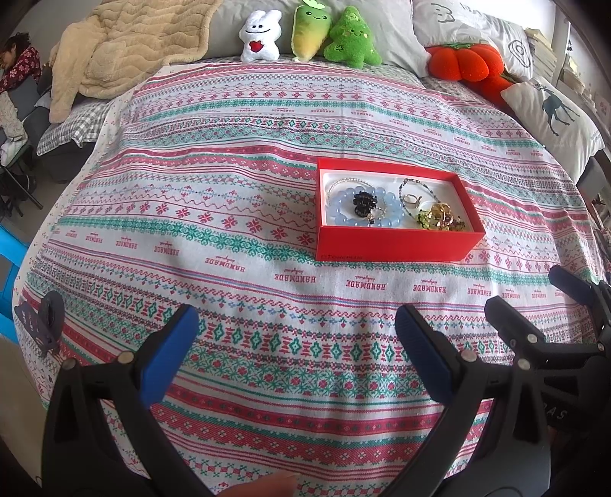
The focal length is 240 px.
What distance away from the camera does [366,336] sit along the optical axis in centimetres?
18.6

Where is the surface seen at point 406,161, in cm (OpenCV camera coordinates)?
(15.7, -11.2, 29.2)

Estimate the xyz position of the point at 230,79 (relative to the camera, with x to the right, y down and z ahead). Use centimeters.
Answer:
(-13.8, -33.9, 39.7)

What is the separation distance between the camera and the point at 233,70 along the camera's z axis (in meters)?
0.401

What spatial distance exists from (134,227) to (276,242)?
0.562 feet

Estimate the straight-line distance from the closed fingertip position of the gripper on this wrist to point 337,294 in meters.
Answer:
0.088

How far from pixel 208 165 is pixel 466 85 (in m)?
0.887

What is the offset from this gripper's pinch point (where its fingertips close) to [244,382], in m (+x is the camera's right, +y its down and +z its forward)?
(-0.040, 0.077, 0.028)

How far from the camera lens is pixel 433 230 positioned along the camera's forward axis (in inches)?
7.18

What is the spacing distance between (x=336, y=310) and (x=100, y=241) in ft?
0.985

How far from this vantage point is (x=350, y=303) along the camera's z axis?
0.209 metres

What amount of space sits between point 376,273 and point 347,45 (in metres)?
0.593

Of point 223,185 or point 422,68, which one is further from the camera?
point 422,68

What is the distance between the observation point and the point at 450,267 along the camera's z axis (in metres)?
0.216

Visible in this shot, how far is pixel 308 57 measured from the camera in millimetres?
500

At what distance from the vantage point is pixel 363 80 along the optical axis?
379 millimetres

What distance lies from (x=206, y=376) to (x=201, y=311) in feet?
0.201

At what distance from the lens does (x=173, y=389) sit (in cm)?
15.0

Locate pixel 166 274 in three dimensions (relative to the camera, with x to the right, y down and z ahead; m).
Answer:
(-0.131, 0.034, 0.212)

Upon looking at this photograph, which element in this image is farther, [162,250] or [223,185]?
[223,185]

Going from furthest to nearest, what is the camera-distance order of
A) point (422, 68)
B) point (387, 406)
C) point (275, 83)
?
point (422, 68) → point (275, 83) → point (387, 406)

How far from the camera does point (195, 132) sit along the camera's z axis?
328mm

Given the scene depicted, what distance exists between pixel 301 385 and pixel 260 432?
0.054 m

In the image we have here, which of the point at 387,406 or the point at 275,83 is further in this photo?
the point at 275,83

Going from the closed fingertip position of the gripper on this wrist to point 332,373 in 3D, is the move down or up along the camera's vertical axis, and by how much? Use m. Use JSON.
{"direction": "down", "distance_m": 0.071}

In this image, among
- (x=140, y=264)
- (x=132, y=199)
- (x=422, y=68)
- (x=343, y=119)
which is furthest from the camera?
(x=422, y=68)

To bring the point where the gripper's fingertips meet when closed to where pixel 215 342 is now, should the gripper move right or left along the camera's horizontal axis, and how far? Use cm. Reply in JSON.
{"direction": "left", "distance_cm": 6.9}
